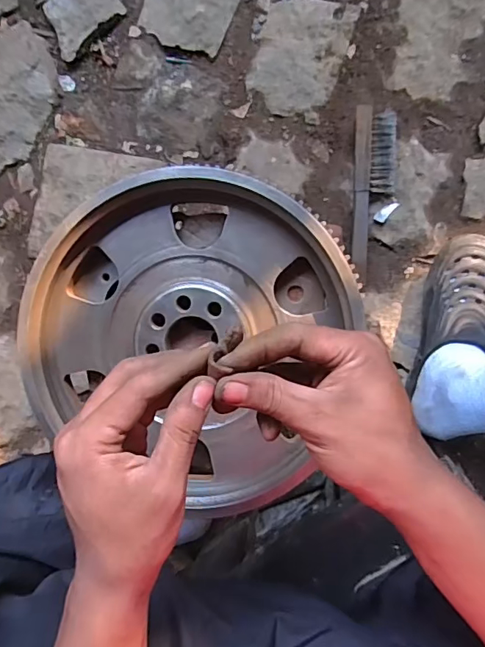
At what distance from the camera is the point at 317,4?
28.62 inches

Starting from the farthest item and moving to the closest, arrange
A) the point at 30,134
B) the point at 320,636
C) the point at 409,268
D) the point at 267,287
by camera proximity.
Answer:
the point at 30,134 > the point at 409,268 > the point at 267,287 > the point at 320,636

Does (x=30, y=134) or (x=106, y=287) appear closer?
(x=106, y=287)

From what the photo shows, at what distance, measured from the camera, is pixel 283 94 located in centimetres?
73.5

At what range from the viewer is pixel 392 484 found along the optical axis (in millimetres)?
269

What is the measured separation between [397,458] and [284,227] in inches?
9.75

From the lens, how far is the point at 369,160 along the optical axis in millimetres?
682

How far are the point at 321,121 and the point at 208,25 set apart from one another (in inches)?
8.68

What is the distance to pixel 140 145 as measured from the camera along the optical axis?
76.9 cm

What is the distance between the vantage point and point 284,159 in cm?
73.6

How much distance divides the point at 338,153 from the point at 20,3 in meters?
0.552

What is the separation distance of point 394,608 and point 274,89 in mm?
665

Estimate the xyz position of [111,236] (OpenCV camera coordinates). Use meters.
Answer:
(-0.123, -0.082, 0.475)

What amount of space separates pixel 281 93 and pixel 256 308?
1.358 feet

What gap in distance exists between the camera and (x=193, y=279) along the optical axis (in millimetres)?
476

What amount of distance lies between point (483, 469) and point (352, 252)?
1.127 ft

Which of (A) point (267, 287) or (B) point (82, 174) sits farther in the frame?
(B) point (82, 174)

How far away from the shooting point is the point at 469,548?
0.879ft

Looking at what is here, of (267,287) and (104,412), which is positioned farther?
(267,287)

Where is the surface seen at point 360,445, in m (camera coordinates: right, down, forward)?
(0.063, 0.065, 0.269)

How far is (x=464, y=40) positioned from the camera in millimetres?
696

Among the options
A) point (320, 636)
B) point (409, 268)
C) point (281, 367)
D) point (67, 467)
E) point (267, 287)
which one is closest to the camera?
point (67, 467)

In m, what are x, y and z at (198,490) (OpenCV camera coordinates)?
(-0.041, 0.156, 0.473)
